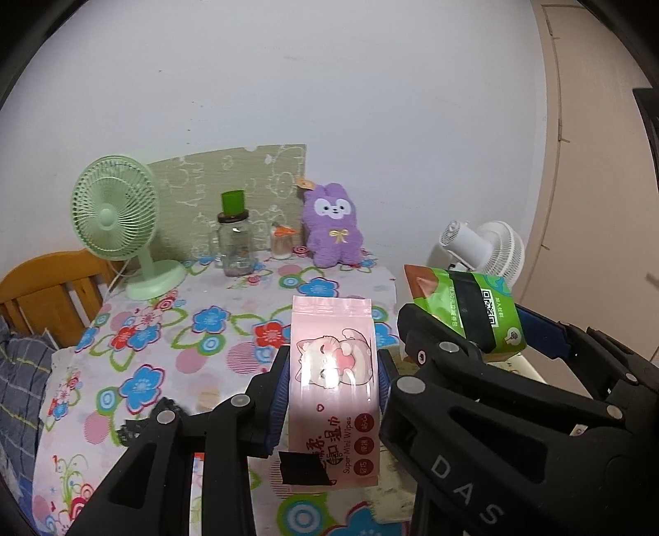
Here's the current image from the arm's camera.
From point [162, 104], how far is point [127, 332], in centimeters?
53.9 centimeters
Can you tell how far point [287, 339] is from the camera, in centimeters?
Maybe 38.5 centimeters.
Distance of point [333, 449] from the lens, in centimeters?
Around 9.1 centimeters.
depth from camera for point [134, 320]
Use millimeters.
The camera is 393 millimeters from point [134, 320].
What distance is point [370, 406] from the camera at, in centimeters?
Depth: 10.0 centimeters.
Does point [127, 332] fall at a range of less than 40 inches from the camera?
yes
